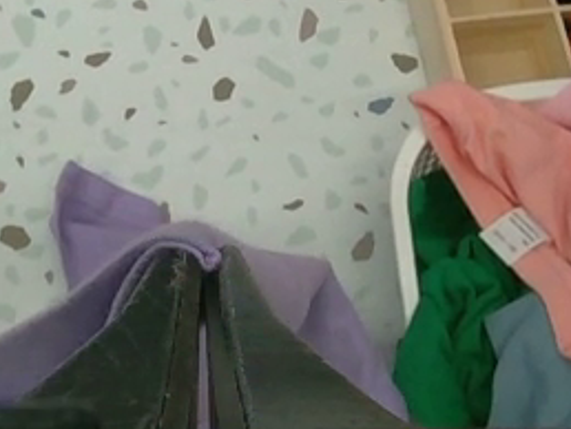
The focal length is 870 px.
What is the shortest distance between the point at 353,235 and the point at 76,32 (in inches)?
9.50

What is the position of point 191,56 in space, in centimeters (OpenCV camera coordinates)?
(-6.7, -11.2, 61.0)

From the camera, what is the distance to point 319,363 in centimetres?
9.4

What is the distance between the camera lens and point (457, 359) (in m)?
0.475

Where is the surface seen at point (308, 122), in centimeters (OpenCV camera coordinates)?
(1.5, -6.4, 60.6)

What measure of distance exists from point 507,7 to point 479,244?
20.0cm

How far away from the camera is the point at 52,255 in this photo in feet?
1.834

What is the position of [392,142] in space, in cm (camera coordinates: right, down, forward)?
(7.3, -5.0, 60.8)

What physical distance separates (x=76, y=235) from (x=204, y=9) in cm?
19.3

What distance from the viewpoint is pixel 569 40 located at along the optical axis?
1.932ft

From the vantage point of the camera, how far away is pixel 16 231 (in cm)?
56.1

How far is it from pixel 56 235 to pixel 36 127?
0.082 metres

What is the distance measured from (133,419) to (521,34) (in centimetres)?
56.3

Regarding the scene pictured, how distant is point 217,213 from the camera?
580mm

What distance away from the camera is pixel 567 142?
0.516m

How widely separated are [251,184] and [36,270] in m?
0.152

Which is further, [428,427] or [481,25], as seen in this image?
[481,25]

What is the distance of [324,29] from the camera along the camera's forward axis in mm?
627

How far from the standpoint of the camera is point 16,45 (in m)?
0.598
